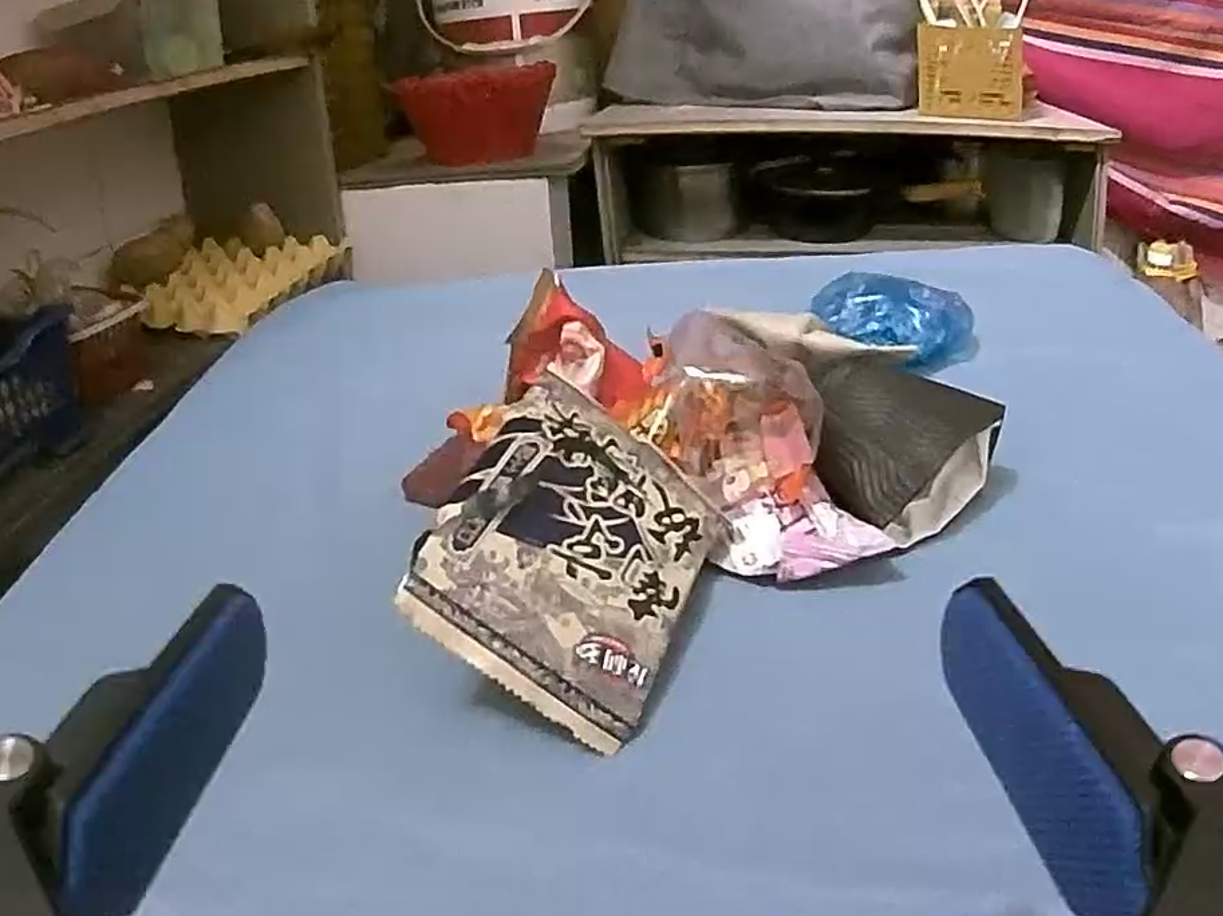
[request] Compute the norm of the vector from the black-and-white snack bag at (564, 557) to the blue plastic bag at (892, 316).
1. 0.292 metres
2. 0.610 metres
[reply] 1
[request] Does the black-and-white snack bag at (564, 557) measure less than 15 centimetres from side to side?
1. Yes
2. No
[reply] 1
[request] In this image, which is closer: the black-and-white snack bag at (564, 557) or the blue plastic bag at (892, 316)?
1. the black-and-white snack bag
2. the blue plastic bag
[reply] 1
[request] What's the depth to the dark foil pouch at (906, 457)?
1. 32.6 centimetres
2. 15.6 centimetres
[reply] 1
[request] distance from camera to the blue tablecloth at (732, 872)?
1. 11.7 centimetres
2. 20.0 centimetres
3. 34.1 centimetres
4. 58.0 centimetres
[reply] 2
